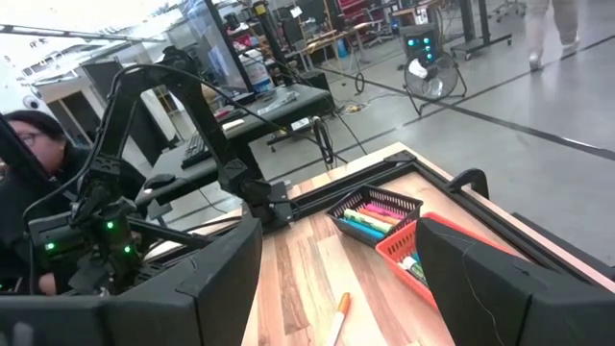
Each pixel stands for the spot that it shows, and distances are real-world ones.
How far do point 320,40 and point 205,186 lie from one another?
4.20 meters

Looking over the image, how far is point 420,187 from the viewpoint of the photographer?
659 mm

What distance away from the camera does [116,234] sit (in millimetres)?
543

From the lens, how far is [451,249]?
83 mm

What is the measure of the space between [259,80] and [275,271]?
111.6cm

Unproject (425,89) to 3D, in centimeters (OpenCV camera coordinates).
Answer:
(128.0, -92.2, 339.8)

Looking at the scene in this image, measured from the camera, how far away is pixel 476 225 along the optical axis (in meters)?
0.51

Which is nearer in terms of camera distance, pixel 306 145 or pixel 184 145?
pixel 184 145

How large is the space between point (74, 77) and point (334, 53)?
3652mm

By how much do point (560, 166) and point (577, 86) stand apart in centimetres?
128.8

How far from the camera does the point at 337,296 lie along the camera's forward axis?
19.22 inches

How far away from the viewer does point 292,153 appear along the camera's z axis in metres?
3.47

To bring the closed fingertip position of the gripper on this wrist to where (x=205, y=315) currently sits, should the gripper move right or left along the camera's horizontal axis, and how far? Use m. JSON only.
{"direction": "left", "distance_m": 0.031}

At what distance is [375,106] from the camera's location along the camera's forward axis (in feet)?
13.23

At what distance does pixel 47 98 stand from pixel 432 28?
4.72 metres

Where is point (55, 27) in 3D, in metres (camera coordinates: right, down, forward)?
(-3.115, -1.804, 3.789)

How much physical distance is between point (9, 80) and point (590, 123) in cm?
541.2

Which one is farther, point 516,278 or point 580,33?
point 580,33

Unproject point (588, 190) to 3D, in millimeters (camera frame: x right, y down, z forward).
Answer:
(1460, 87, 1604)

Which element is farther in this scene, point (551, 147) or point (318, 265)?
point (551, 147)

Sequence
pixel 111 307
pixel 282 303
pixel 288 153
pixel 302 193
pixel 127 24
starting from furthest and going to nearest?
1. pixel 127 24
2. pixel 288 153
3. pixel 302 193
4. pixel 282 303
5. pixel 111 307

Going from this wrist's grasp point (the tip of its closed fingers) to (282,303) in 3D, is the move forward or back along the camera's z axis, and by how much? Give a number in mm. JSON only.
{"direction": "forward", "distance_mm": 408}

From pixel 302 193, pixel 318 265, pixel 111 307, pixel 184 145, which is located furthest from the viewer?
pixel 184 145

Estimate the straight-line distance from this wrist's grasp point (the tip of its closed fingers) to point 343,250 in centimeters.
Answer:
48.7

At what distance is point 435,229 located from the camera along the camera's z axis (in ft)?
0.30

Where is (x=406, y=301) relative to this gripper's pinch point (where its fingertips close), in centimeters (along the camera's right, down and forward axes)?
(12.8, 16.1, 32.7)

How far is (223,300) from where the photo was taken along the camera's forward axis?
72mm
